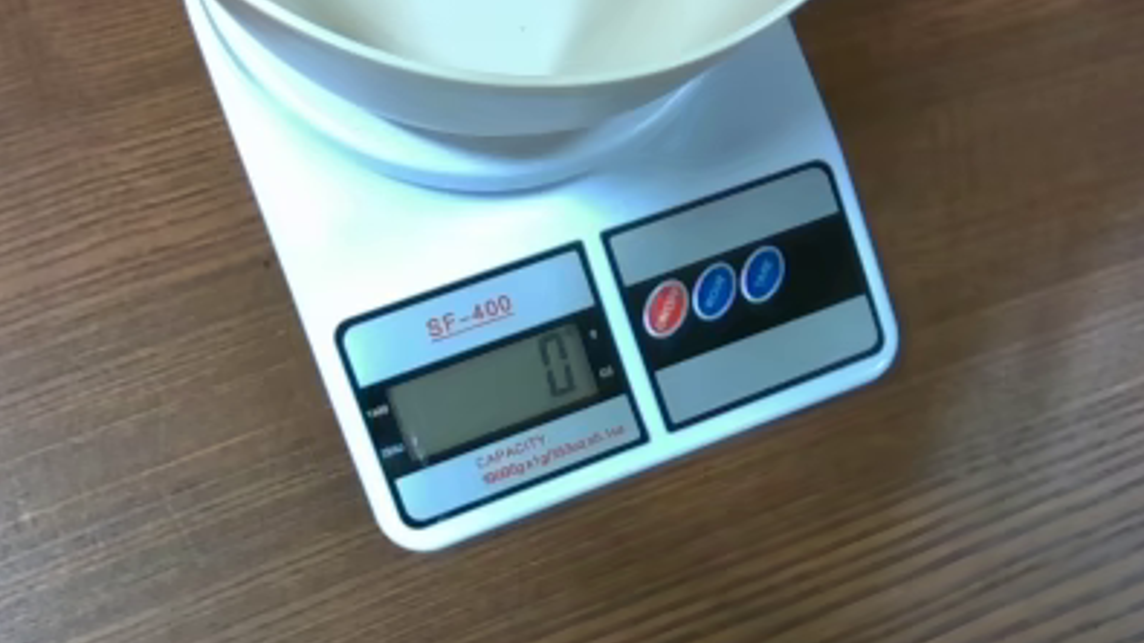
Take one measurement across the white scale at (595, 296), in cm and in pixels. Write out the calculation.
Actual span ≈ 14.9 cm
Edge pixels: (285, 268), (809, 76)
Span in the image = √((809 - 285)² + (268 - 76)²) = 558 px
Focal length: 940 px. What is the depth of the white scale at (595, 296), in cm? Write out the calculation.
Distance = focal length · actual span / span in the image = 940 · 14.9 / 558 = 25.1 cm
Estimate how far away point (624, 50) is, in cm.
22.8
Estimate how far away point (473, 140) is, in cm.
21.5
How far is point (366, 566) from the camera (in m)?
0.252
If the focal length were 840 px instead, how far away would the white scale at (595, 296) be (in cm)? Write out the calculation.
Distance = focal length · actual span / span in the image = 840 · 14.9 / 558 = 22.4 cm
